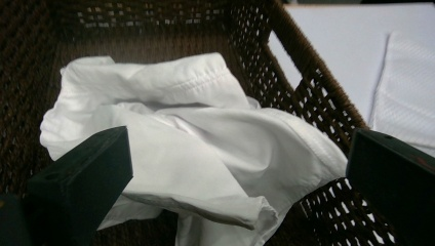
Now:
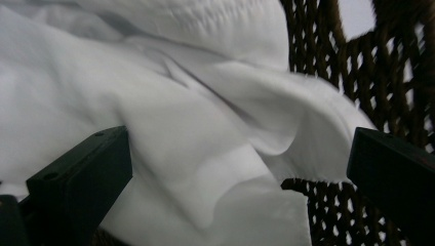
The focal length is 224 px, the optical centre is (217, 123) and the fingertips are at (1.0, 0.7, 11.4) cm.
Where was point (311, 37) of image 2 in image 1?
[278, 98]
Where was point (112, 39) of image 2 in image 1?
[147, 113]
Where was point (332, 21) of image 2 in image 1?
[284, 84]
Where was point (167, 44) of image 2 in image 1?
[180, 108]
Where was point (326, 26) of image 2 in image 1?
[282, 88]
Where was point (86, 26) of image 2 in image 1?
[136, 108]
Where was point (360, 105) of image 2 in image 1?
[316, 124]
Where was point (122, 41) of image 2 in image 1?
[152, 113]
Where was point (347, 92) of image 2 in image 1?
[306, 119]
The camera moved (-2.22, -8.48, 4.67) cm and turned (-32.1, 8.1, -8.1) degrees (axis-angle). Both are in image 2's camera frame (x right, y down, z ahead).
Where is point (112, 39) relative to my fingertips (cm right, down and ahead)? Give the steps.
Match in image 1: (147, 113)
Lens distortion: small
Corrected for the turn = (147, 113) rotated by (32.1, -8.1, 8.1) degrees = (101, -55)
Disparity in y = -55 - 39 = -94 px
Pixels from centre = -55 - 123 = -178 px
Depth = (focal length * move down - pixels from centre * move ahead) / disparity = (224 * (-8.48) - (-178) * 4.67) / (-94) = (-1899.52 - (-831.26)) / (-94) = -1068.26 / (-94) = 11.4 cm
Right of the camera = (x - centre x) * depth / focal length = (112 - 217) * 11.4 / 224 = -5.3 cm
Down from the camera = (y - centre y) * depth / focal length = (39 - 123) * 11.4 / 224 = -4.3 cm
Offset = (right, down, depth) - fingertips = (-5.3, -4.3, 11.4) - (1.0, 0.7, 11.4) = (-6.3, -5.0, 0.0) cm
Is that point where the fingertips would close? no
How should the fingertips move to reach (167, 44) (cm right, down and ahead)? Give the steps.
Match in image 1: (180, 108)
Lens distortion: small
Corrected for the turn = (180, 108) rotated by (32.1, -8.1, 8.1) degrees = (146, -53)
Disparity in y = -53 - 44 = -97 px
Pixels from centre = -53 - 123 = -176 px
Depth = (focal length * move down - pixels from centre * move ahead) / disparity = (224 * (-8.48) - (-176) * 4.67) / (-97) = (-1899.52 - (-821.92)) / (-97) = -1077.6 / (-97) = 11.1 cm
Right of the camera = (x - centre x) * depth / focal length = (167 - 217) * 11.1 / 224 = -2.5 cm
Down from the camera = (y - centre y) * depth / focal length = (44 - 123) * 11.1 / 224 = -3.9 cm
Offset = (right, down, depth) - fingertips = (-2.5, -3.9, 11.1) - (1.0, 0.7, 11.4) = (-3.5, -4.6, -0.3) cm
Is that point where the fingertips would close? no
